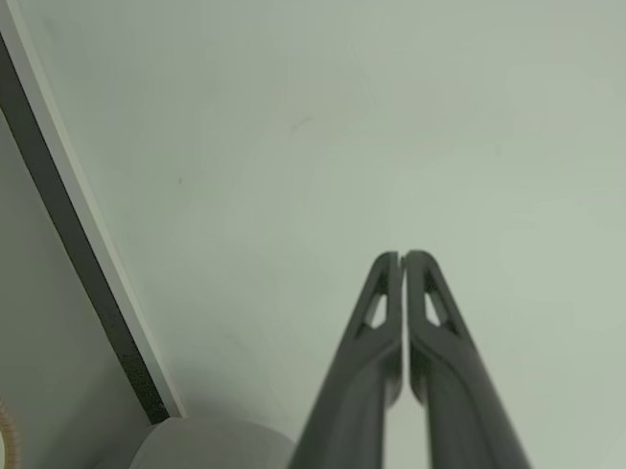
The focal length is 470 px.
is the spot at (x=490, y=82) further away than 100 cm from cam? No
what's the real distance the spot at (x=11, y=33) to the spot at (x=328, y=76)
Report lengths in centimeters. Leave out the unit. 36.3
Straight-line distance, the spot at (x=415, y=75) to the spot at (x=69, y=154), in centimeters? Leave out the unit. 45.4
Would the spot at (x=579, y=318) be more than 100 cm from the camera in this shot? No
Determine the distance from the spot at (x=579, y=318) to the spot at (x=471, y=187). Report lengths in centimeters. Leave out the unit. 28.4
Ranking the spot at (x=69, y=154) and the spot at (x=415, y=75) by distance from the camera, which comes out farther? spot at (x=69, y=154)
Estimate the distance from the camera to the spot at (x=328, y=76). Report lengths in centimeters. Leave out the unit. 54.0
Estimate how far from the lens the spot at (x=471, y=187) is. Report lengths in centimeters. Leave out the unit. 57.9
